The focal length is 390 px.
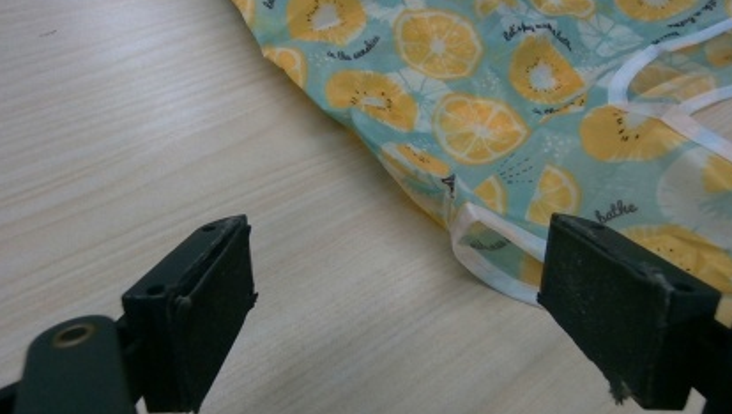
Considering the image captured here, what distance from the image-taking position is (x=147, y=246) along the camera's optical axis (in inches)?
5.87

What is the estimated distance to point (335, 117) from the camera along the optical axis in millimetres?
185

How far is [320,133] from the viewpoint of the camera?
191 millimetres

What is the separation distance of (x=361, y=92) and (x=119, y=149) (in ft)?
0.383

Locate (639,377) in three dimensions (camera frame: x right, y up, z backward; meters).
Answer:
(0.048, -0.030, -0.067)

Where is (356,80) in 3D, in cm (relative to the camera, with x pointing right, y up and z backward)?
(-0.5, 6.4, -19.3)

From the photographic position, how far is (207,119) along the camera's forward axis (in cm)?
19.2

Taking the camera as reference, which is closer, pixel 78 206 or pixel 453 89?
pixel 78 206

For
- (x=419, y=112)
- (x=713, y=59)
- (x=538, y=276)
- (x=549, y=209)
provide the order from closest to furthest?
(x=538, y=276) < (x=549, y=209) < (x=419, y=112) < (x=713, y=59)

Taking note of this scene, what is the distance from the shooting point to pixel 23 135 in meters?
0.178

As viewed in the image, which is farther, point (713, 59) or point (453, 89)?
point (713, 59)

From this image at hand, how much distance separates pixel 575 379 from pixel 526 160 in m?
0.097

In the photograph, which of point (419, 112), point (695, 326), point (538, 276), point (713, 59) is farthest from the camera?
point (713, 59)

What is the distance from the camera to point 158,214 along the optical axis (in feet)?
0.518

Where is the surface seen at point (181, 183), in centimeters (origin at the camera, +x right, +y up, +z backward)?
(-8.1, 1.0, -16.8)

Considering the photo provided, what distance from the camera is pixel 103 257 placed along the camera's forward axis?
145 mm

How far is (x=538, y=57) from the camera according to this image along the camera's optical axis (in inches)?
8.32

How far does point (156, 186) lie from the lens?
0.545 feet

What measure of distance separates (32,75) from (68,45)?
0.097 ft

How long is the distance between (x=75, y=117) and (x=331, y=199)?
0.135 metres

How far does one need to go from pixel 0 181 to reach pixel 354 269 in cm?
15.5

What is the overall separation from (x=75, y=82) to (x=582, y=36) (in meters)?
0.283
